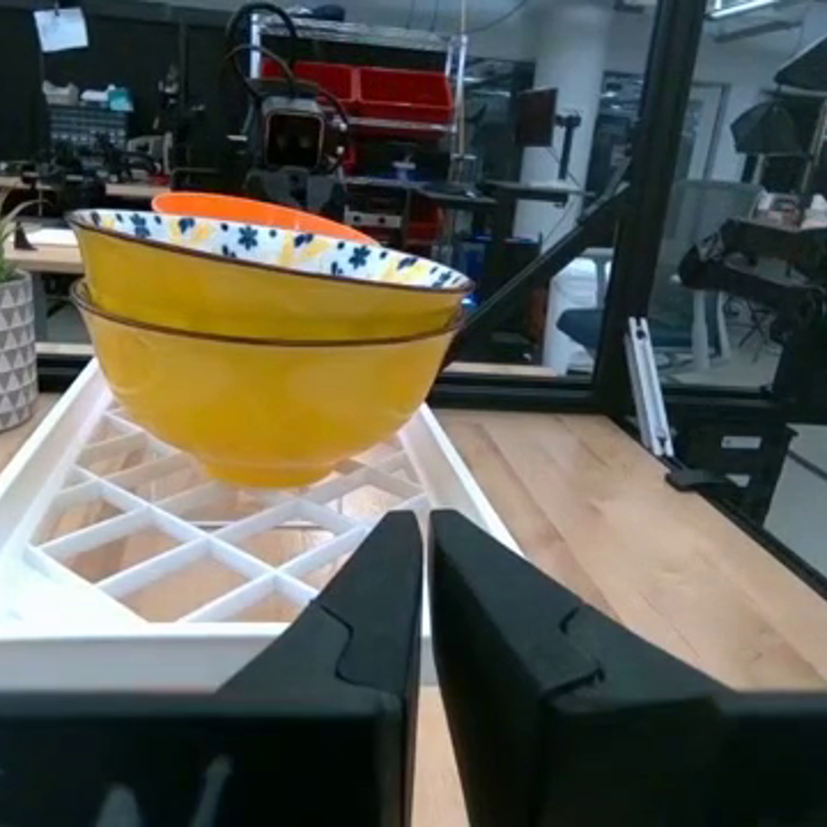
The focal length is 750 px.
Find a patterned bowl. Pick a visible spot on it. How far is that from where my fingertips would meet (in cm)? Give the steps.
Where the fingertips would meet: at (428, 550), depth: about 11.0 cm
Patterned bowl: at (187, 274), depth: about 17.7 cm
Ahead = object depth - fingertip depth = 17.7 - 11.0 = 6.7 cm
Right of the fingertips: about -5.1 cm
Down from the fingertips: about -5.4 cm
Straight-line distance = sqrt(ahead^2 + right^2 + down^2) = sqrt(6.7^2 + (-5.1)^2 + (-5.4)^2) = 10.0 cm
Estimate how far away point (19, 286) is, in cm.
61.7
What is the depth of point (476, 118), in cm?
463.2
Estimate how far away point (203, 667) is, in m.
0.15
